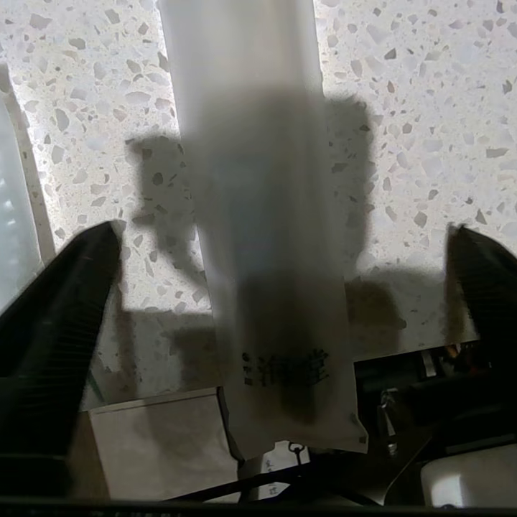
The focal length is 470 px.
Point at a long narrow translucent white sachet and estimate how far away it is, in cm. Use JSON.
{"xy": [263, 237], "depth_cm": 11.8}
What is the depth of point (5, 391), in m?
0.073
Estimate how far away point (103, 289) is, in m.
0.115
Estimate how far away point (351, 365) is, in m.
0.126
